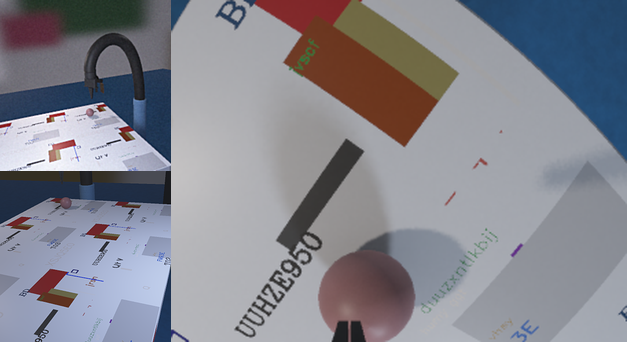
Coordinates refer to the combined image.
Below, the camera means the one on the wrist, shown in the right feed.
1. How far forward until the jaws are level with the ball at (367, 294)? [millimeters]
56 mm.
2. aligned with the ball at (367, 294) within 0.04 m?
Yes.
